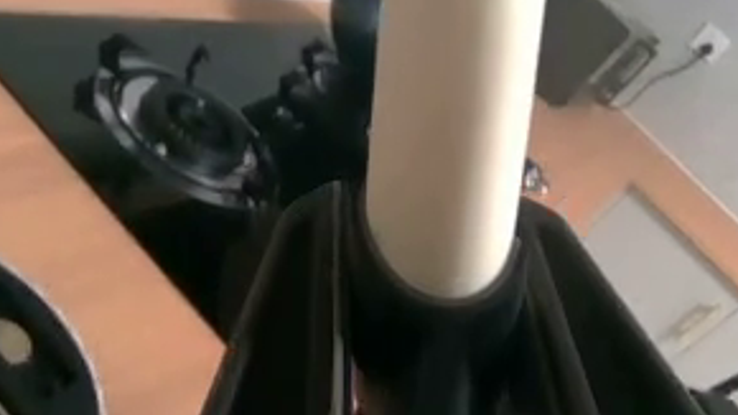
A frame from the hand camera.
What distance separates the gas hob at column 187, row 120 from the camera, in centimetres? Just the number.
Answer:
83.4
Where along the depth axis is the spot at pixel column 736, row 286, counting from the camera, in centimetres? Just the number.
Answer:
172.4
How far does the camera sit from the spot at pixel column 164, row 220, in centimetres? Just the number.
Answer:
75.2
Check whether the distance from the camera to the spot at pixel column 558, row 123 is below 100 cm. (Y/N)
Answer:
N
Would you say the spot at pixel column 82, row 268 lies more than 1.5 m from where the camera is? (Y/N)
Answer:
N
